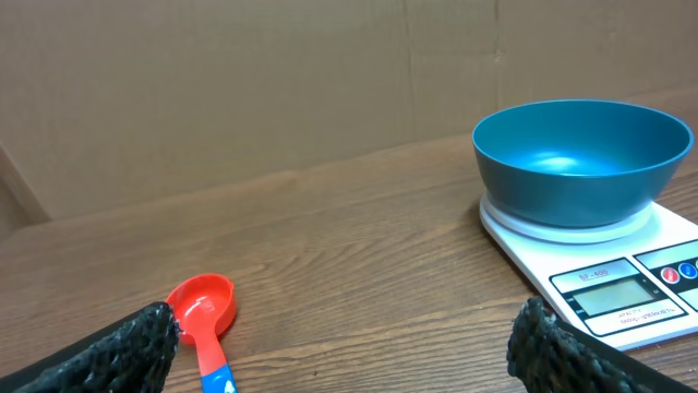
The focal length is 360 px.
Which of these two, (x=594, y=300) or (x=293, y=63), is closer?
(x=594, y=300)

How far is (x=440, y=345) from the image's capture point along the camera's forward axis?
0.272m

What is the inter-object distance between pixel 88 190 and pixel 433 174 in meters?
0.570

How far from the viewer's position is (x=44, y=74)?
20.03 inches

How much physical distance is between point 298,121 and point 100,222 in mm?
361

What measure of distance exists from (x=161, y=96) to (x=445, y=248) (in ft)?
1.551

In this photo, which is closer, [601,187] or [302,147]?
[601,187]

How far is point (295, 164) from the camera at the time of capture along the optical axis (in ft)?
2.015

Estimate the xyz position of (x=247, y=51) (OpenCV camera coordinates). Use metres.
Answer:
(-0.154, -0.217, 0.526)

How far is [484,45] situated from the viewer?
560 millimetres

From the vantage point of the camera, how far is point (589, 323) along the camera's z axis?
24.7 cm

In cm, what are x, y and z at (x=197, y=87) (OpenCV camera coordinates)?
(-23.4, -16.8, 54.1)

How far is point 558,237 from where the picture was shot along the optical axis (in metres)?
0.301

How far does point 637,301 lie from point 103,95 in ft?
2.243

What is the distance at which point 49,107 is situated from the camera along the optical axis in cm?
52.9

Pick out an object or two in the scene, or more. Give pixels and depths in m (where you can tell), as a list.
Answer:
- blue handle (218, 380)
- empty blue bowl (580, 162): 0.374 m
- brown cardboard wall (273, 87): 0.554 m
- white scale (622, 289): 0.263 m

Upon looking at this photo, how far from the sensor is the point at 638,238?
0.297 m

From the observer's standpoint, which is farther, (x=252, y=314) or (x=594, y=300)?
(x=252, y=314)
